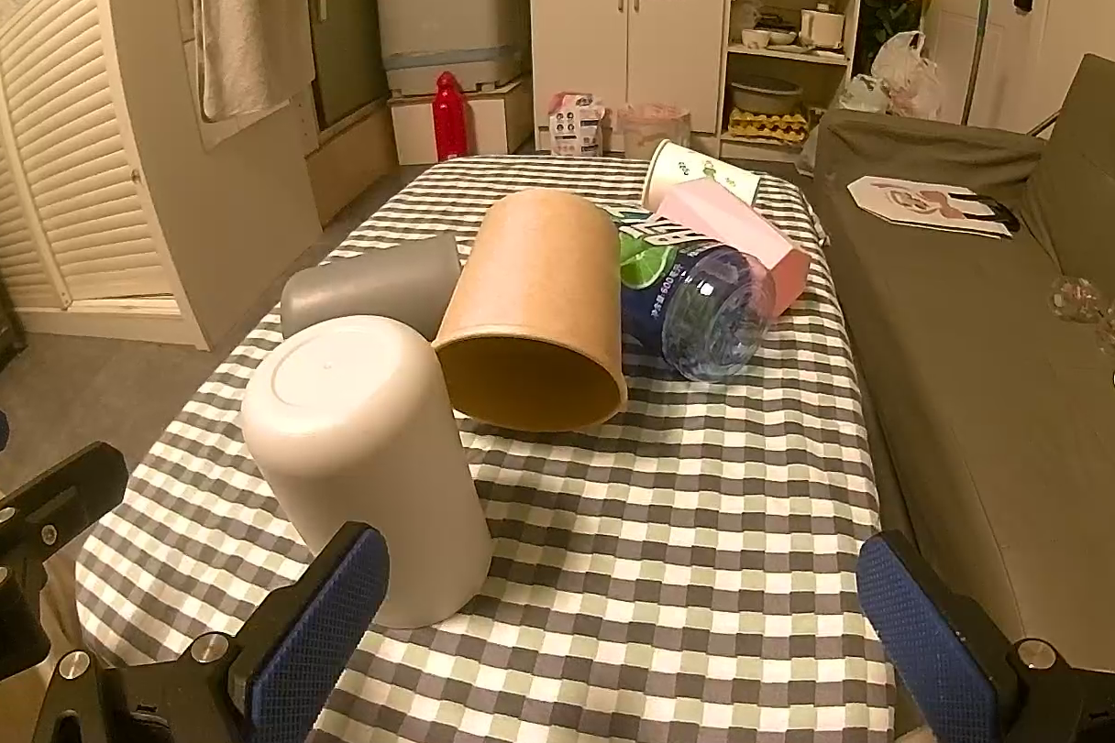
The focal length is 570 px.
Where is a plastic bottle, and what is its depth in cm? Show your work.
Pixel: (694, 299)
Opposite edges: (661, 357), (710, 239)
Size in the image = sqrt((710 - 661)**2 + (357 - 239)**2) = 128 px
Physical size ~ 6.5 cm
Depth = focal length * physical size / size in the image = 570 * 6.5 / 128 = 28.9 cm
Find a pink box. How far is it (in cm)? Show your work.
Pixel: (704, 207)
Opposite edges: (677, 185), (800, 292)
Size in the image = sqrt((800 - 677)**2 + (292 - 185)**2) = 163 px
Physical size ~ 10.8 cm
Depth = focal length * physical size / size in the image = 570 * 10.8 / 163 = 37.8 cm
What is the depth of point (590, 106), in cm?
188.4
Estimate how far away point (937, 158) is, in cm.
106.9
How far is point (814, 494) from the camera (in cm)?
24.0
